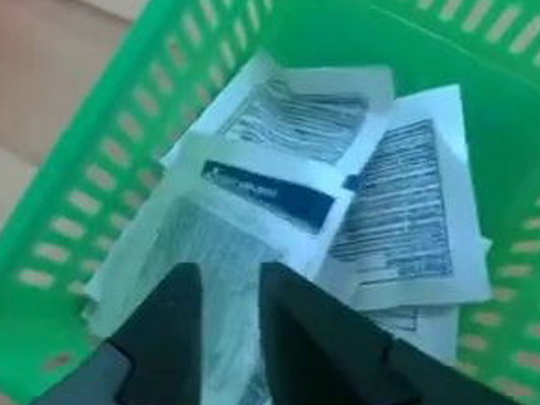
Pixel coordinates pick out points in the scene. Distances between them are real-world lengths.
(1) How far apart, point to point, are the point at (361, 294) and the point at (328, 381)? No need to be exact.
Solution: About 3 inches
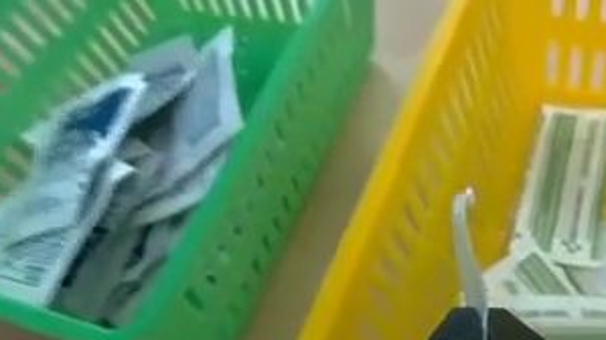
(2) How far apart, point to point, are the point at (473, 324) and the point at (112, 179)? No need to be exact.
Solution: About 5 inches
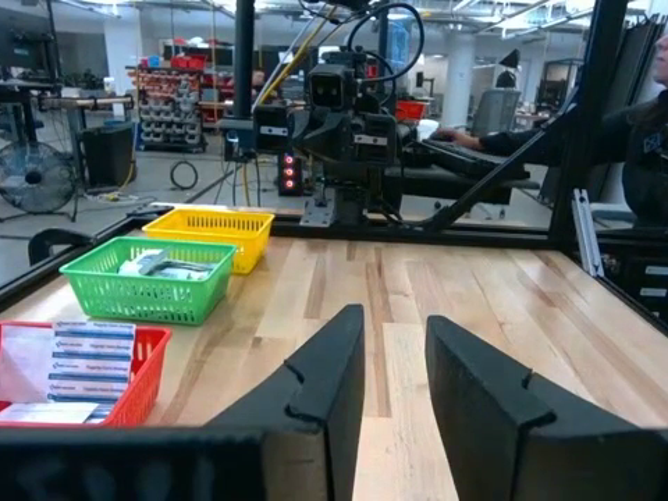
(3) How far apart, point to point, are the point at (93, 61) and the point at (401, 447)? No need to be exact.
Solution: About 136 inches
